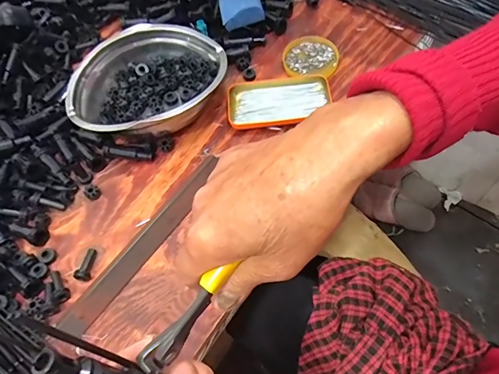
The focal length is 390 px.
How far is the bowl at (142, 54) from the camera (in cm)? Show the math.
Opposite edges: (69, 79), (223, 78)
Actual size ≈ 21.5 cm
Size in pixels = sqrt((223 - 69)^2 + (79 - 78)^2) = 154 px
Depth = focal length * actual size / size in pixels = 390 * 21.5 / 154 = 54.4 cm
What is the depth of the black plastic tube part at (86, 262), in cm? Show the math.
Opposite edges: (90, 247), (82, 281)
Actual size ≈ 4.1 cm
Size in pixels = sqrt((90 - 82)^2 + (281 - 247)^2) = 35 px
Depth = focal length * actual size / size in pixels = 390 * 4.1 / 35 = 45.7 cm
